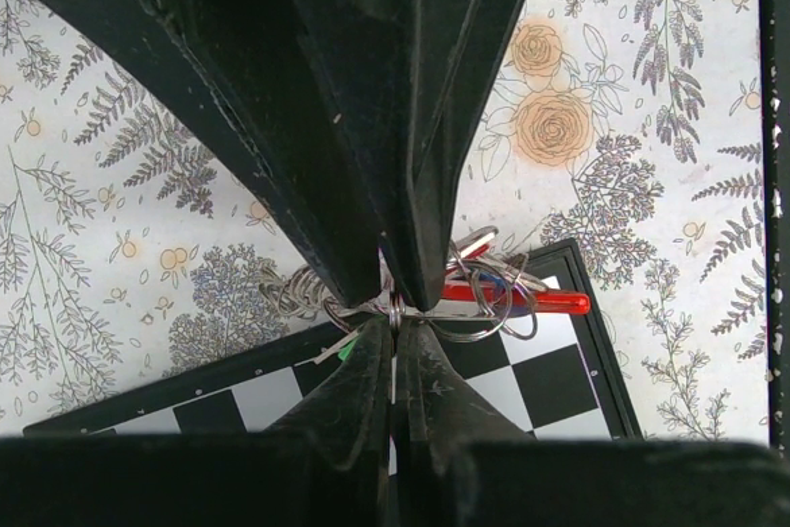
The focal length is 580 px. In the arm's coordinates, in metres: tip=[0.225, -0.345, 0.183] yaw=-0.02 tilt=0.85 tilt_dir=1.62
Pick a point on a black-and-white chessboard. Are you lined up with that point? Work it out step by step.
Black-and-white chessboard: pixel (549, 378)
Spot straight below the gripper: (432, 290)
Error right in the picture ≈ 0.061 m
Error up in the picture ≈ -0.043 m
Picture right, in the arm's axes = (cos(yaw), sin(yaw)) = (cos(-0.02), sin(-0.02)) = (1.000, -0.020)
Picture up, in the arm's axes = (-sin(yaw), cos(yaw)) = (0.020, 1.000)
Move = error right · picture right + error up · picture up = 0.061 · (1.000, -0.020) + (-0.043) · (0.020, 1.000) = (0.060, -0.044) m
New position = tip + move = (0.225, -0.345) + (0.060, -0.044) = (0.285, -0.389) m
Distance to move = √(0.060² + (-0.044)²) = 0.074 m
Lined up (within 0.02 m)? 0.074 ≥ 0.02, so no
